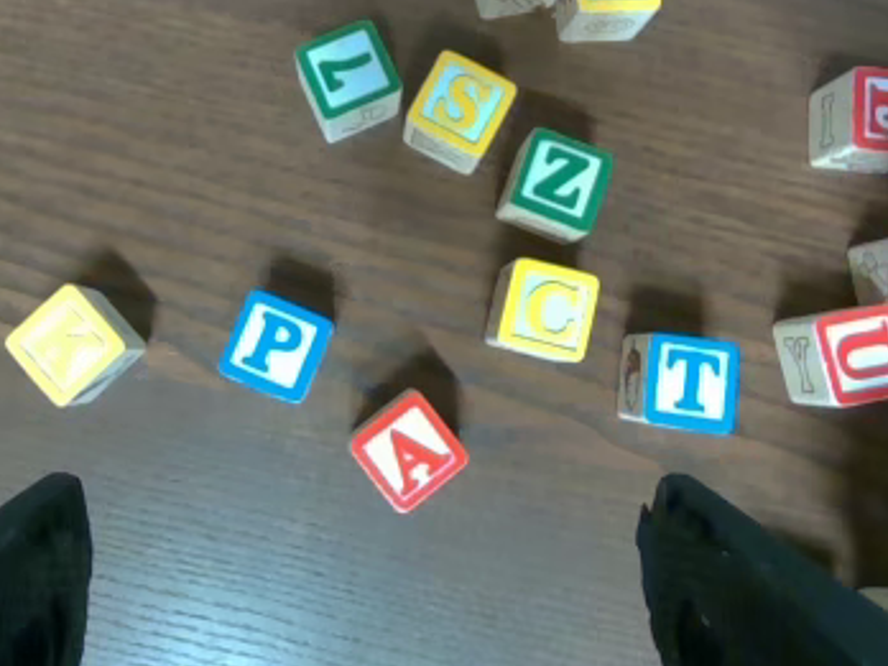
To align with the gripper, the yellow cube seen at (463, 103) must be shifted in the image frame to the left.
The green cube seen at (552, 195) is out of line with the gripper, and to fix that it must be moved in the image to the left.
